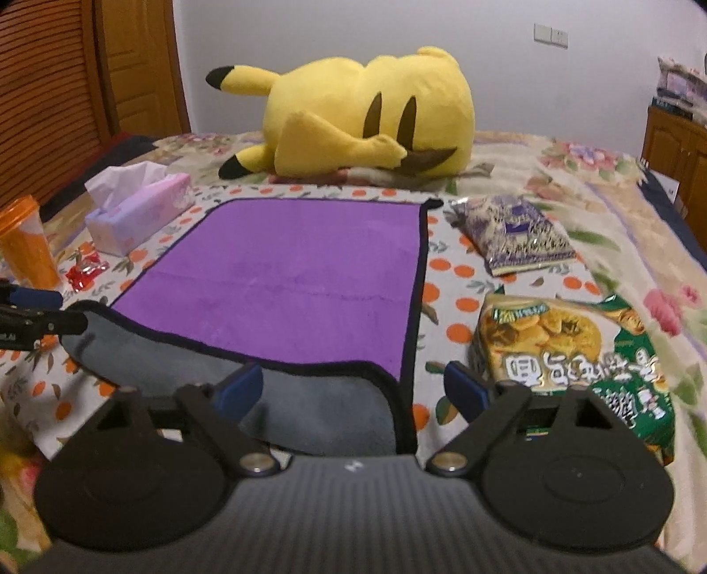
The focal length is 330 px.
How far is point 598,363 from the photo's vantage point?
0.526 feet

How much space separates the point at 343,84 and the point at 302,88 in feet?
0.230

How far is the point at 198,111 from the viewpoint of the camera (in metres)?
1.644

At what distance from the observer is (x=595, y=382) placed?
150 mm

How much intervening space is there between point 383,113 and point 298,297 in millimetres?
369

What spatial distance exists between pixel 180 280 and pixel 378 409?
0.818ft

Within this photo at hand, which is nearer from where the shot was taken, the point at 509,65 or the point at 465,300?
the point at 465,300

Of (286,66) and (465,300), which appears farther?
(286,66)

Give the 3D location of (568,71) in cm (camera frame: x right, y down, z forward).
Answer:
(100.7, -103.6, 103.5)

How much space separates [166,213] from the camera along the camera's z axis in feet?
1.369

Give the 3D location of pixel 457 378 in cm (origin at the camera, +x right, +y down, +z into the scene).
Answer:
(4.0, 3.5, 12.2)

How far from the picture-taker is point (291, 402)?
18.2 centimetres

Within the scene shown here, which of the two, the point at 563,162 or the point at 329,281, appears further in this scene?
the point at 563,162

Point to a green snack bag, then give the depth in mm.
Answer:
(570,353), 168 mm

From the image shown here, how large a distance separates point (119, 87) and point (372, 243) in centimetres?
170.2

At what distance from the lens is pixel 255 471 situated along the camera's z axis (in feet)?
0.173

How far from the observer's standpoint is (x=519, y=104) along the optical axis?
1236 millimetres

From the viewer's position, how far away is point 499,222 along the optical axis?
317 mm

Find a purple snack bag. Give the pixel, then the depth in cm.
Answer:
(513,234), 30.7 cm
